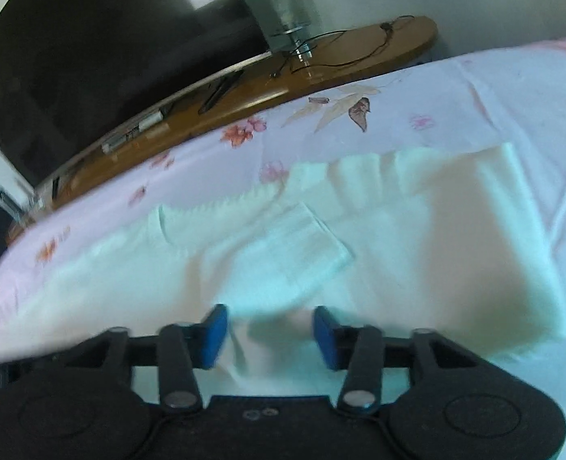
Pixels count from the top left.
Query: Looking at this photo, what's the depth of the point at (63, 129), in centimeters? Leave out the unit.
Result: 84.8
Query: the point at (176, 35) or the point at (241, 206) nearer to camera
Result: point at (241, 206)
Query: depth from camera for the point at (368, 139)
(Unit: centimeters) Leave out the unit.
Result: 26.8
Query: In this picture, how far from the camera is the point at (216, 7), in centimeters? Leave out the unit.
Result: 60.8
